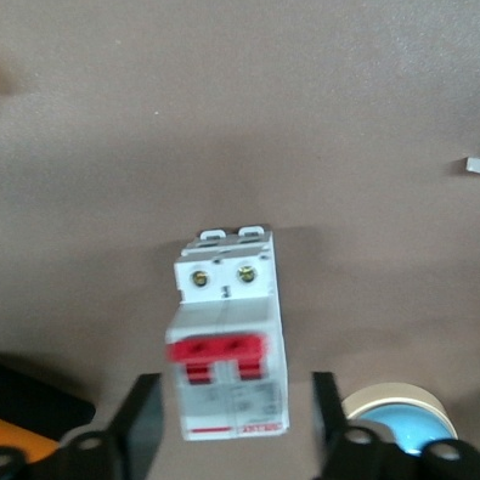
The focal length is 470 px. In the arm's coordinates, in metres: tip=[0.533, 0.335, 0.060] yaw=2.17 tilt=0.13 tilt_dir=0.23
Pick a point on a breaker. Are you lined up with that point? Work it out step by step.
Breaker: pixel (227, 338)
Going straight down, the gripper lands at: (235, 395)
Offset right in the image ≈ -0.002 m
Offset up in the image ≈ 0.022 m
Image right, in the arm's axes = (cos(yaw), sin(yaw)) = (cos(2.17), sin(2.17)) = (-0.564, 0.826)
Image up, in the arm's axes = (-sin(yaw), cos(yaw)) = (-0.826, -0.564)
Move = offset right × image right + offset up × image up = -0.002 × (-0.564, 0.826) + 0.022 × (-0.826, -0.564) = (-0.017, -0.014) m
Target = tip + move = (0.533, 0.335) + (-0.017, -0.014) = (0.516, 0.321) m
Distance to move = √((-0.017)² + (-0.014)²) = 0.022 m
Lined up (within 0.02 m)? 0.022 ≥ 0.02, so no
